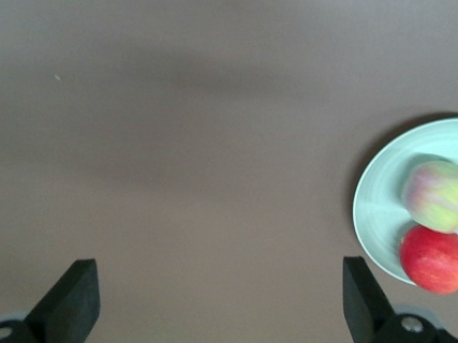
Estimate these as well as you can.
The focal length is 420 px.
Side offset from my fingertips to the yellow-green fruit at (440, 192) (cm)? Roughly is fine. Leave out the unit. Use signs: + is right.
21
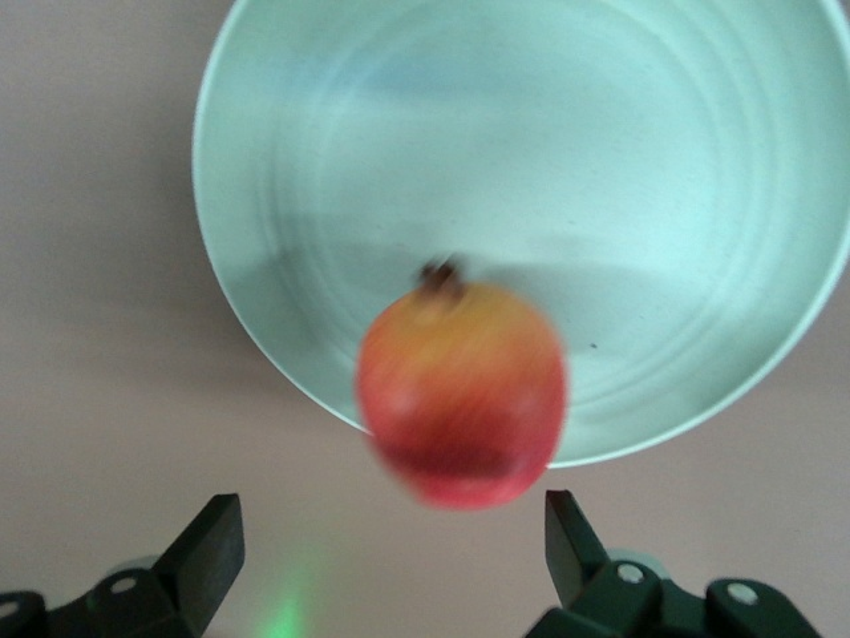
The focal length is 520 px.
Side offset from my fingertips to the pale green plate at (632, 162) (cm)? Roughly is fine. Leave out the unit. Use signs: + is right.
8
